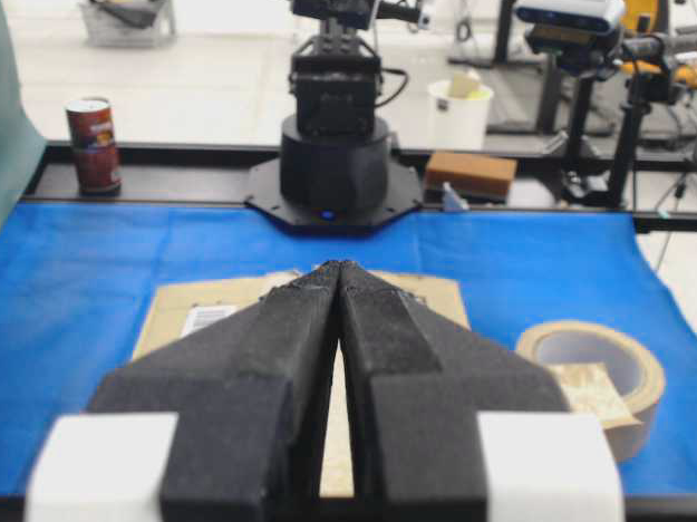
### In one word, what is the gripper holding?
Nothing

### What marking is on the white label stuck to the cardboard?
Dark printed lines

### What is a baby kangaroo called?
A joey

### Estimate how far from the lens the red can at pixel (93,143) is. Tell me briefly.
It's roughly 0.808 m from the lens.

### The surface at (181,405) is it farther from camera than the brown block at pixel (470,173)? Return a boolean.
False

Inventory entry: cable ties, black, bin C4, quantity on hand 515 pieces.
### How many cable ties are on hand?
515 pieces

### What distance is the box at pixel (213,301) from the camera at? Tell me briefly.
Somewhere near 0.458 m.

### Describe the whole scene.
A dark gripper with white parts on its sides reaches over a table with a bright blue covering, where a piece of cardboard and a roll of tape lie. Along the far edge are a can, a black robot arm base and a brown block. Behind the table is a pale floor with a white bucket and other equipment.

